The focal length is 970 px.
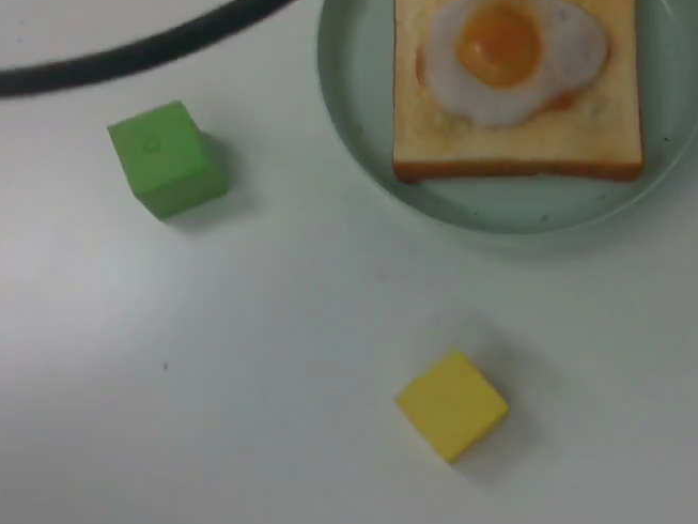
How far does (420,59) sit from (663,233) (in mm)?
139

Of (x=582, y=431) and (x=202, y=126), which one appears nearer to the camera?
(x=582, y=431)

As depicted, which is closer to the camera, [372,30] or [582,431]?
[582,431]

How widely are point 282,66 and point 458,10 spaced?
0.306 feet

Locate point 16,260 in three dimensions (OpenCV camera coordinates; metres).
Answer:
(-0.154, 0.000, 0.481)

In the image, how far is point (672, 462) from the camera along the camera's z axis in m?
0.41

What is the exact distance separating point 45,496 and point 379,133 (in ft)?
0.73

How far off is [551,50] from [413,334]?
0.14 metres

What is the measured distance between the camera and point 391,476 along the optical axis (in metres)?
0.43

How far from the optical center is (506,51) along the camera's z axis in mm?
435

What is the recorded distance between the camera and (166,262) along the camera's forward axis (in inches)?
18.52

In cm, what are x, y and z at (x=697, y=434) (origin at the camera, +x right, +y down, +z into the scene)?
(15.5, 7.7, 41.6)

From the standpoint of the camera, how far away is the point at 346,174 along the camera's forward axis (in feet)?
1.54

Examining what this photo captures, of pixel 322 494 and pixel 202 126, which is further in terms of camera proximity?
pixel 202 126

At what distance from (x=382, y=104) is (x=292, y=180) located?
0.06 meters

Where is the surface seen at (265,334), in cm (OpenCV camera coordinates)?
(-3.8, 3.3, 45.5)

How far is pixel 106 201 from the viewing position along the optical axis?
1.582ft

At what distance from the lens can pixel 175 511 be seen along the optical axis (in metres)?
0.44

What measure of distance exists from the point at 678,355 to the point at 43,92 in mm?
330

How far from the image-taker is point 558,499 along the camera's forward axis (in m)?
0.42

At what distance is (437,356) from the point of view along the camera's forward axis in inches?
17.36
